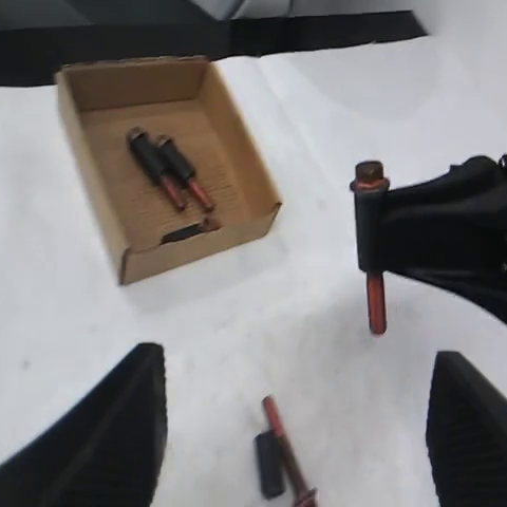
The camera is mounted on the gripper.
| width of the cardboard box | 5.4 inches |
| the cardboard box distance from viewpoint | 15.9 inches |
